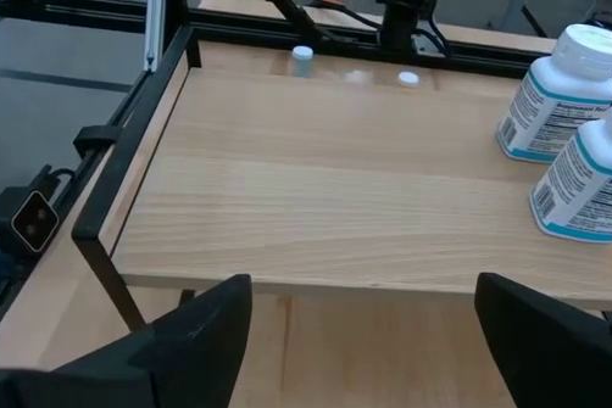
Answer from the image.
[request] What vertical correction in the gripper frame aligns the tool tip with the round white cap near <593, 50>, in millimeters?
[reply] It's 68mm up.
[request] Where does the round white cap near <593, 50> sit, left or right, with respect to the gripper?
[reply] Should be right.
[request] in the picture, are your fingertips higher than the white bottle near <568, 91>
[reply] No.
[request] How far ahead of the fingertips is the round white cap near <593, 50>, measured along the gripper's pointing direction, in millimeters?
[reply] Roughly 143mm.
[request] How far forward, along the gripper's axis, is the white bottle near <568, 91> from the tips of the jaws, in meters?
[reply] About 0.153m, forward only.
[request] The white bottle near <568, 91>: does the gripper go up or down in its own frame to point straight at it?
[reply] It's up.
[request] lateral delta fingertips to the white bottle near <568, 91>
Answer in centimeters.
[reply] It's 13.7cm right.
